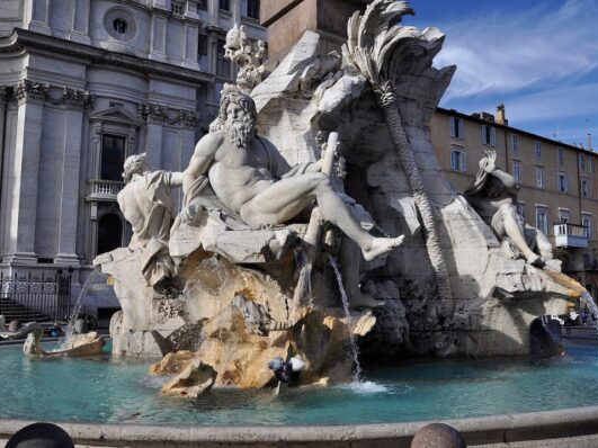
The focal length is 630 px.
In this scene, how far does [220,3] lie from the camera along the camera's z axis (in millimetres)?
34301

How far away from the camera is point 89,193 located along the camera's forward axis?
28.6 m

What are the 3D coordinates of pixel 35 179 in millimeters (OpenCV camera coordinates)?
(-11322, -1912, 26989)

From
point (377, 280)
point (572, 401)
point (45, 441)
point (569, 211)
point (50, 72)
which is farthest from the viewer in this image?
point (569, 211)

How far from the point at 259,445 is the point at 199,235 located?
3095 millimetres

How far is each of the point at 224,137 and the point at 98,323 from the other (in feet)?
60.5

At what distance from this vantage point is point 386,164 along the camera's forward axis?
8487 mm

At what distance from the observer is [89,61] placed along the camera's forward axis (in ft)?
93.5

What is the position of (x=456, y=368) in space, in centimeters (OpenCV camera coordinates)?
(176, 162, 699)

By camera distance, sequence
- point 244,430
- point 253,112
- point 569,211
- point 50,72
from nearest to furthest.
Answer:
point 244,430 → point 253,112 → point 50,72 → point 569,211

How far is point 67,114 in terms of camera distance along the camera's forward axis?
28.1 m

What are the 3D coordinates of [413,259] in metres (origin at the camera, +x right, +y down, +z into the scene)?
(1.49, 0.46, 8.13)

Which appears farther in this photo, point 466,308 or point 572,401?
point 466,308

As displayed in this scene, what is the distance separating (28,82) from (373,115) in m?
22.8

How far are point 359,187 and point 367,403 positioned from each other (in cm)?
426

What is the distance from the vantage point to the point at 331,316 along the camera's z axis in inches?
231

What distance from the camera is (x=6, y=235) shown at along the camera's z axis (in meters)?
26.9

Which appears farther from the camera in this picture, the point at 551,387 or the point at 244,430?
the point at 551,387

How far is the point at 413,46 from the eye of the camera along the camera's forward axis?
8.57m

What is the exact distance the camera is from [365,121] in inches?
335

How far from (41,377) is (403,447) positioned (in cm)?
451

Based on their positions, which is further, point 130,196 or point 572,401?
point 130,196

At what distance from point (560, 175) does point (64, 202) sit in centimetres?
2812
